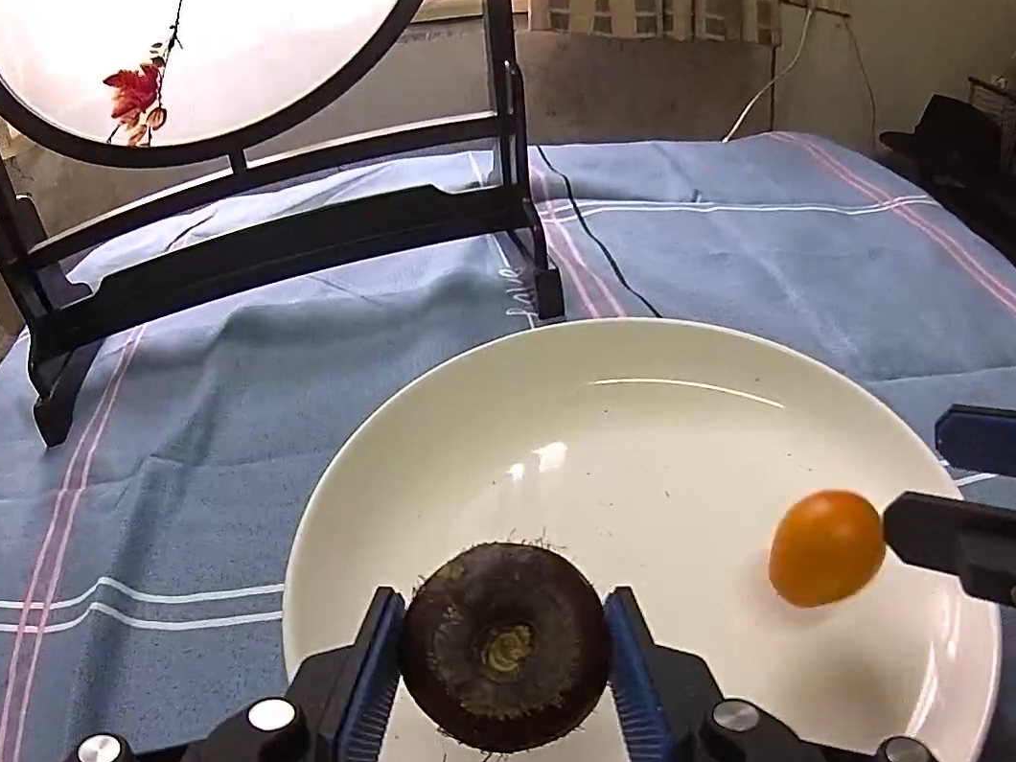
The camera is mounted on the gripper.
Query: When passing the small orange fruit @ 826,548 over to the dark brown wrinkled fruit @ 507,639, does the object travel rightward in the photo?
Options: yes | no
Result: no
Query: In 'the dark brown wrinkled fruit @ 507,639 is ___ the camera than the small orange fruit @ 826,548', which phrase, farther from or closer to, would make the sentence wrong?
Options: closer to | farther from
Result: farther from
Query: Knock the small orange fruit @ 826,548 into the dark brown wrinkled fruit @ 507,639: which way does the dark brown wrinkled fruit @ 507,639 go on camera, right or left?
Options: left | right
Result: left
